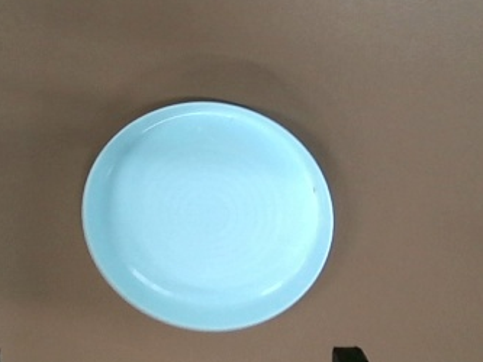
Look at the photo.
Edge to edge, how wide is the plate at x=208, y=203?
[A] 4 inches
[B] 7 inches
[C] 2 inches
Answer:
B
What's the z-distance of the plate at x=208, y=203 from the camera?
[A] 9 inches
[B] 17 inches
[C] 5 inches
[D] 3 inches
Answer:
B
